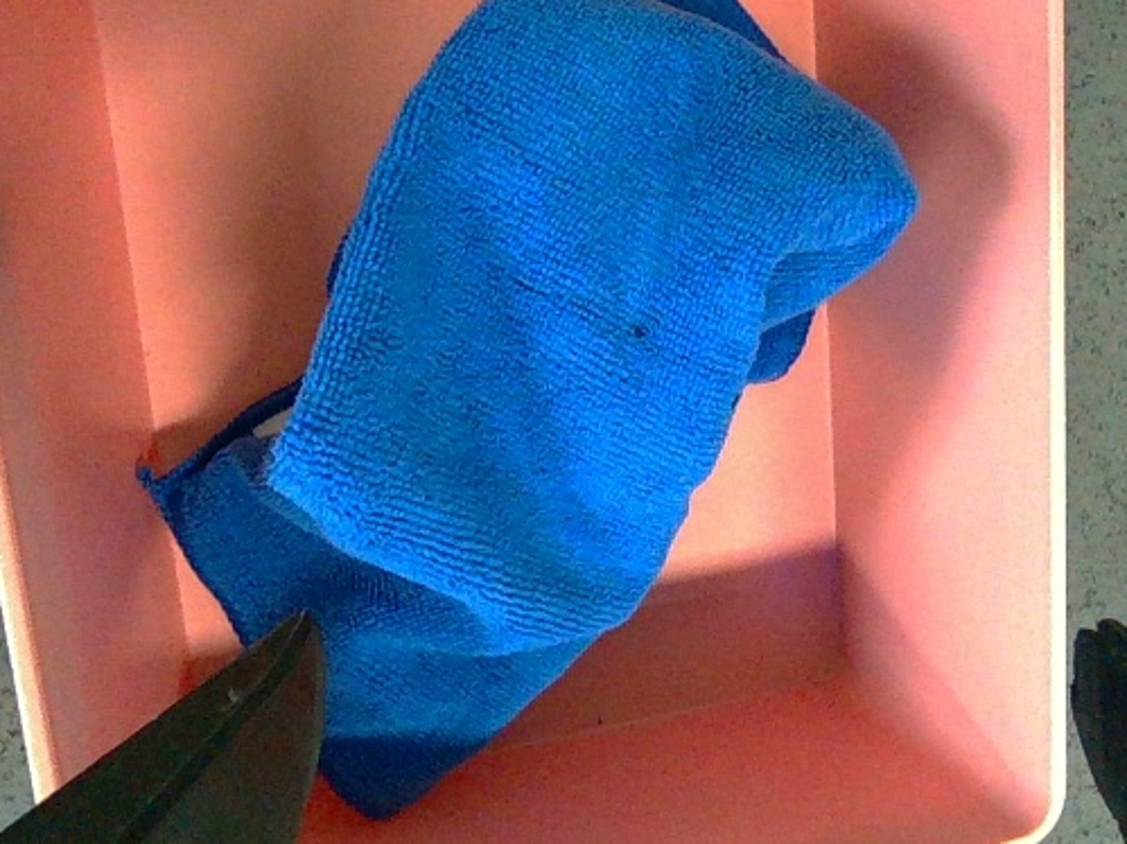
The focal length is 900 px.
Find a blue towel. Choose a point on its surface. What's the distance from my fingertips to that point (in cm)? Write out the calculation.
Where the fingertips would meet: pixel (681, 644), depth: about 10.0 cm
Blue towel: pixel (565, 384), depth: about 20.7 cm
Forward = object depth - fingertip depth = 20.7 - 10.0 = 10.7 cm
Right of the fingertips: about -1.8 cm
Down from the fingertips: about -3.6 cm
Distance = sqrt(forward^2 + right^2 + down^2) = sqrt(10.7^2 + (-1.8)^2 + (-3.6)^2) = 11.4 cm
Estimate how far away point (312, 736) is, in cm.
9.5
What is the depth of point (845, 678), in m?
0.33
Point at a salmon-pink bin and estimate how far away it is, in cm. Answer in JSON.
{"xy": [949, 384], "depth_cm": 25.8}
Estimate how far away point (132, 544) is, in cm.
22.6
